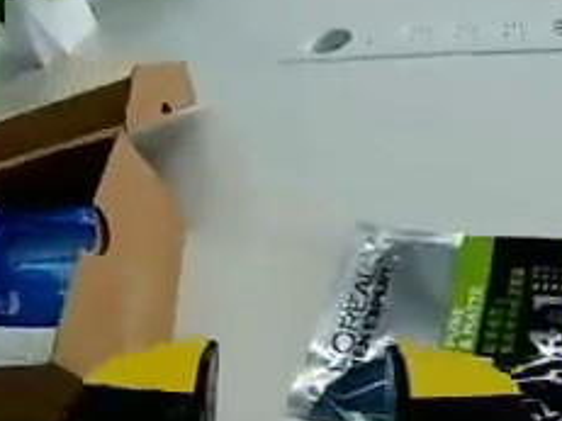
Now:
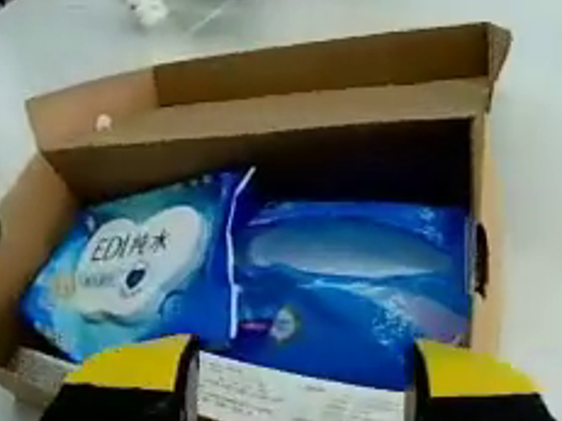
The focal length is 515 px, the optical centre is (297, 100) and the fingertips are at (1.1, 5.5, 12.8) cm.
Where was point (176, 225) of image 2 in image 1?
out of view
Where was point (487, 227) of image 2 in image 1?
[108, 211]
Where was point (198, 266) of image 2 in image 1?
out of view
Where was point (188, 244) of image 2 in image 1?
out of view
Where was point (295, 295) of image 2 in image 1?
[15, 280]
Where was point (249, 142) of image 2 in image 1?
out of view
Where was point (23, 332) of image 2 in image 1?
out of view
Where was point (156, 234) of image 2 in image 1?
out of view
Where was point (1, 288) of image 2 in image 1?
out of view
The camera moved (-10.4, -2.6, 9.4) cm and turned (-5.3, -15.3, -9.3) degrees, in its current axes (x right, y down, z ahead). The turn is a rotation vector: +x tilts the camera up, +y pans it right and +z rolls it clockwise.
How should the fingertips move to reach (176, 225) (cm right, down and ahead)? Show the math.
Same point in image 1: out of view, so can't triangulate
Depth ≈ 27.7 cm
Right of the camera ≈ -6.8 cm
Down from the camera ≈ 7.0 cm
Offset = (right, down, depth) - fingertips = (-6.8, 7.0, 27.7) - (1.1, 5.5, 12.8) = (-7.9, 1.5, 14.9) cm
Is that point where the fingertips would close? no
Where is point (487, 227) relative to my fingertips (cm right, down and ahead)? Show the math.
Same point in image 1: (108, 211)
Lens distortion: too large to triangulate
Depth ≈ 17.8 cm
Right of the camera ≈ 7.1 cm
Down from the camera ≈ 4.7 cm
Offset = (right, down, depth) - fingertips = (7.1, 4.7, 17.8) - (1.1, 5.5, 12.8) = (6.0, -0.8, 5.0) cm
Is that point where the fingertips would close? no
